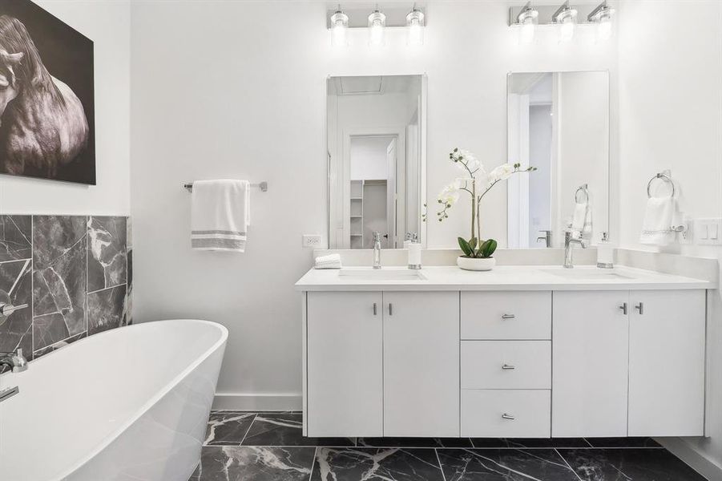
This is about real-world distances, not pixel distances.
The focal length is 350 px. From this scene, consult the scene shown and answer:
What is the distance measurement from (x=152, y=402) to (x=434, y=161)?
1739 mm

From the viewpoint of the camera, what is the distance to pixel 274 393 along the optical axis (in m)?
2.06

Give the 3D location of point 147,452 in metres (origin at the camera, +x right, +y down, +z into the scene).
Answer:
(-0.66, 0.65, 1.07)

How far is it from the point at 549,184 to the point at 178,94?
2.22 m

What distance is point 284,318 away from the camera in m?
2.06

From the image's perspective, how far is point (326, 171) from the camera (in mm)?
2037

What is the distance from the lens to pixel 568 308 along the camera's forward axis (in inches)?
58.4

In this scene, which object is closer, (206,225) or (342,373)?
(342,373)

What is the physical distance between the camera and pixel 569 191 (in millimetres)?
2004

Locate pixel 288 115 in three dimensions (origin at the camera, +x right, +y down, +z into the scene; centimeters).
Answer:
(-43, -73, 204)

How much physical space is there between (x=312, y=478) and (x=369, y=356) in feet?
1.84

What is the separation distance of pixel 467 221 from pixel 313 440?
1435 mm

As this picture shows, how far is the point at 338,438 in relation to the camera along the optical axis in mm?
1743

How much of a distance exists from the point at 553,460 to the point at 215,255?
201 cm

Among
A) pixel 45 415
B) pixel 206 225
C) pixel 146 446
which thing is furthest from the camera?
pixel 206 225

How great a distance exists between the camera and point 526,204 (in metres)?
2.01

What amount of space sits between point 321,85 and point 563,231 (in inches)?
64.4

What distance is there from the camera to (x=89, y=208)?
178 cm

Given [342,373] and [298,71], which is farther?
[298,71]

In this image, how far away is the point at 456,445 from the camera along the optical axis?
5.51 ft

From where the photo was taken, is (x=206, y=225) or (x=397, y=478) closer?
(x=397, y=478)

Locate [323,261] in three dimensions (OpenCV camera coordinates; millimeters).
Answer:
(-204, 115, 1892)

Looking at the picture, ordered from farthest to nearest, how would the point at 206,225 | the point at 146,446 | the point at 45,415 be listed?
the point at 206,225 > the point at 45,415 > the point at 146,446
